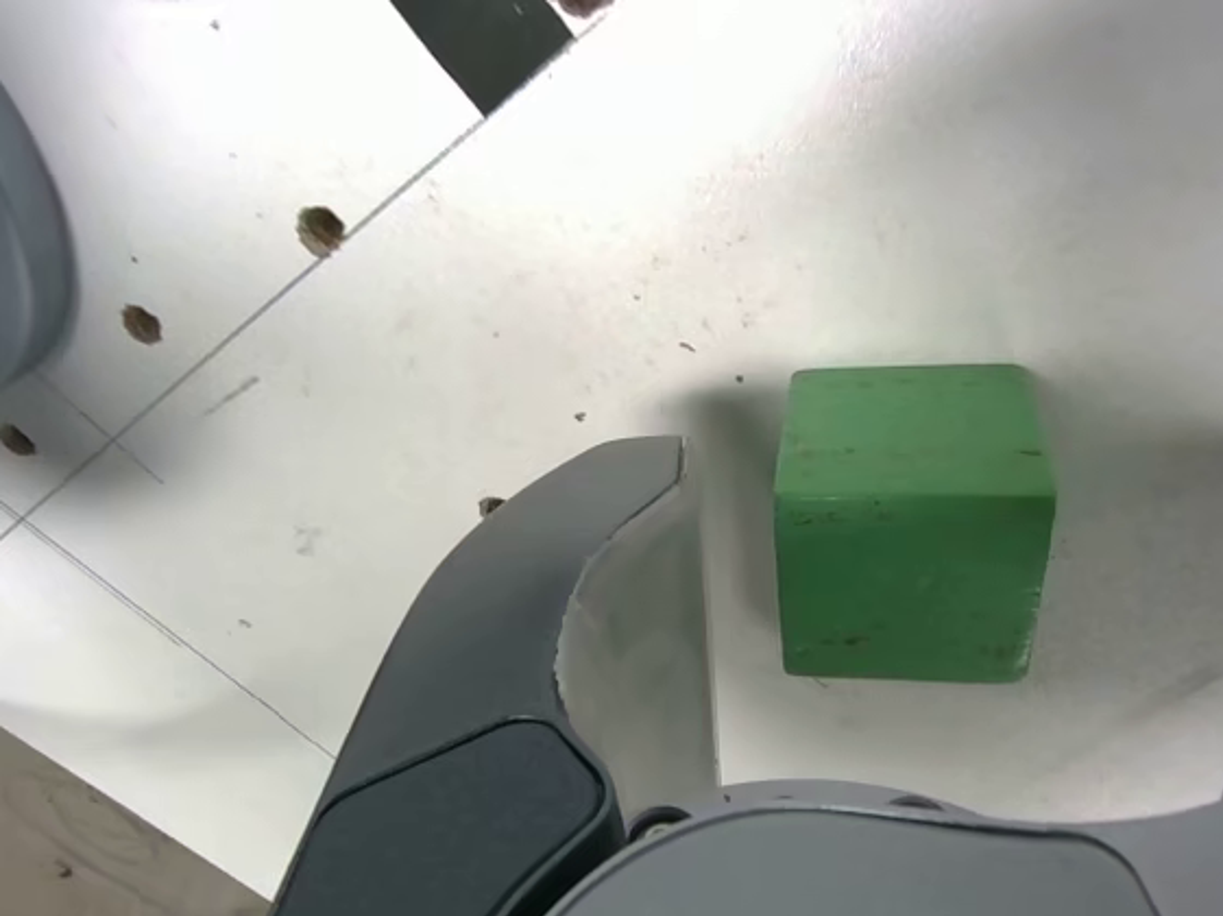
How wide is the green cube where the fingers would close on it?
4 centimeters
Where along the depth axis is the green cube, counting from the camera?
12 centimeters
